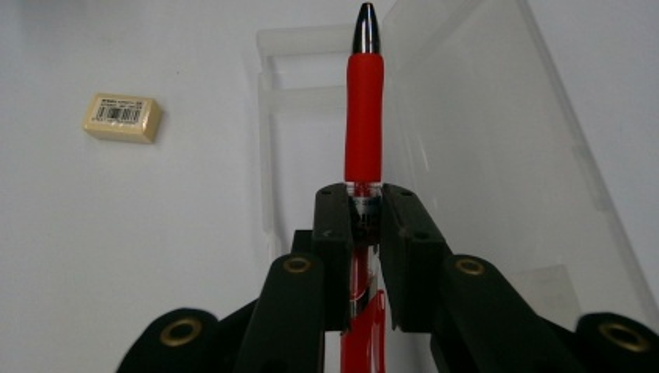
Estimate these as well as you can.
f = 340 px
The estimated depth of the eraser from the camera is 174 millimetres.
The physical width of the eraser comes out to 24 millimetres.
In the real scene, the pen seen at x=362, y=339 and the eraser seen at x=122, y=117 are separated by 163 millimetres, point to point.
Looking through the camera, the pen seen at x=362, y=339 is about 88 millimetres away.
